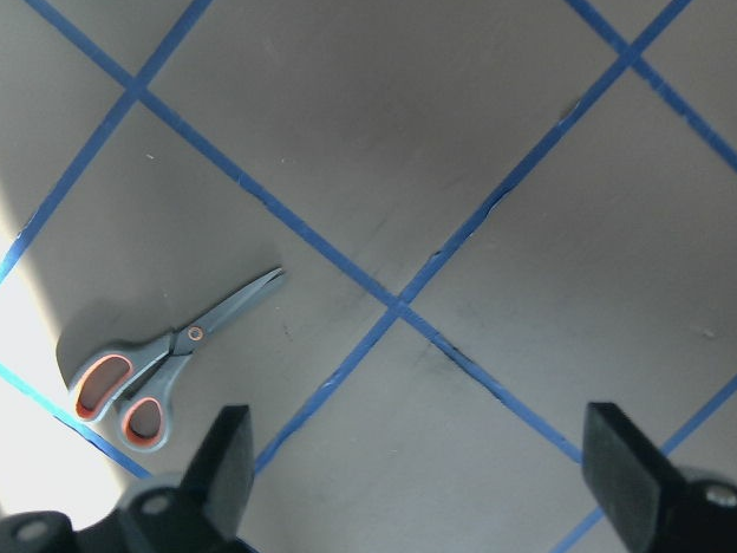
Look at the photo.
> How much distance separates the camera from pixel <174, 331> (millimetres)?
approximately 414 millimeters
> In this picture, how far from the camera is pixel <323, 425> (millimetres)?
approximately 429 millimeters
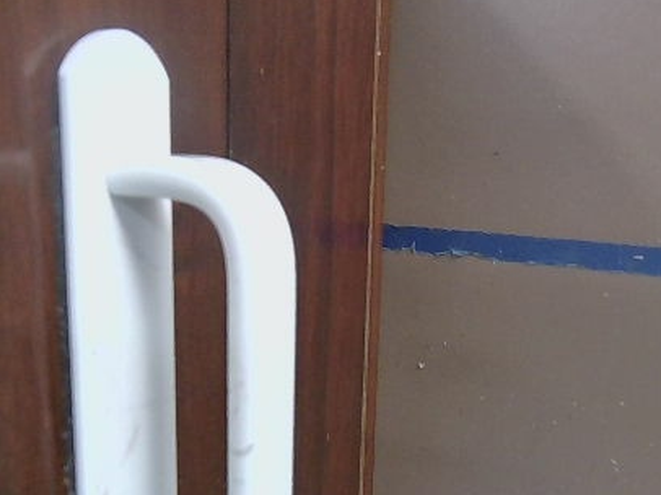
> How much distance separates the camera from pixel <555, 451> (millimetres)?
approximately 271 millimeters
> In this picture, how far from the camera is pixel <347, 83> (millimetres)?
approximately 246 millimeters
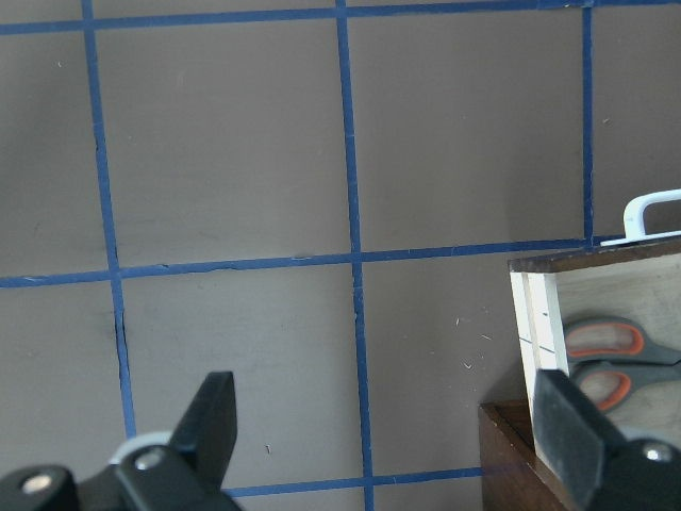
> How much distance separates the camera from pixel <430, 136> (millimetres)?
approximately 490 millimeters
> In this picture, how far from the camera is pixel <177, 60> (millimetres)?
approximately 471 millimeters
